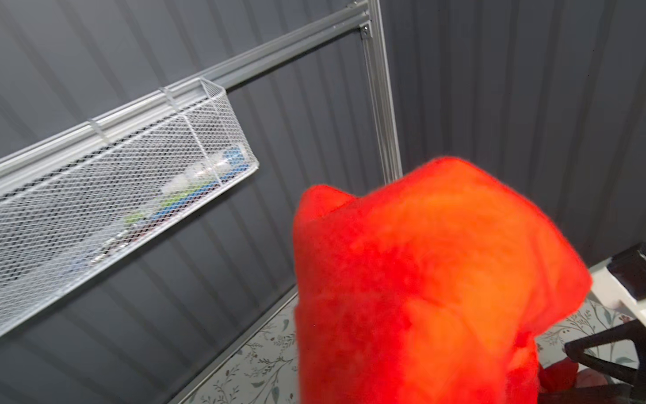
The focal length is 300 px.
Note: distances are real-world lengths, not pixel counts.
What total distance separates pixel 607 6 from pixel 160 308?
0.79m

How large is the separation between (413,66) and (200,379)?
75.5 centimetres

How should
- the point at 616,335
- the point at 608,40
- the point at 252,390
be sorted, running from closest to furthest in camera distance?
the point at 616,335 < the point at 608,40 < the point at 252,390

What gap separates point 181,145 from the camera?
38.5 centimetres

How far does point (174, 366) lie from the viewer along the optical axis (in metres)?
0.59

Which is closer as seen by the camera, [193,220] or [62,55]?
[62,55]

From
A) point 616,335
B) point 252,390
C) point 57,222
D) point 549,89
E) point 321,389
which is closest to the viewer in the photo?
point 321,389

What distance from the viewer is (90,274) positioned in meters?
0.35

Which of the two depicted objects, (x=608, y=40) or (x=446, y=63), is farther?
(x=446, y=63)

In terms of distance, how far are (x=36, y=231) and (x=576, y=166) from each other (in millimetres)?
767

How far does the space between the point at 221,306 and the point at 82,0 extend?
0.50 meters

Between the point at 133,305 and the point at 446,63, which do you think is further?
the point at 446,63

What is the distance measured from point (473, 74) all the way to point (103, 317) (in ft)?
2.44

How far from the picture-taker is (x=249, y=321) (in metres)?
0.68

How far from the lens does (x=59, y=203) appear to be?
0.35 metres

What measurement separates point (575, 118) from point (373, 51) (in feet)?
1.29

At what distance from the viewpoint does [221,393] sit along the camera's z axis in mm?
560

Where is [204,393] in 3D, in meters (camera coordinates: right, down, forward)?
(-0.230, 0.348, 0.570)

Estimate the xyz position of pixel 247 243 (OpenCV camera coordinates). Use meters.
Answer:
(-0.154, 0.081, 0.618)

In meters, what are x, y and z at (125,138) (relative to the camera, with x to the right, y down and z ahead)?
(-0.263, -0.078, 0.413)

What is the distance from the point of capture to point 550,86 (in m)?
0.46

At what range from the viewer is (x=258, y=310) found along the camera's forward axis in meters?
0.69

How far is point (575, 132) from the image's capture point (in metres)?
0.46
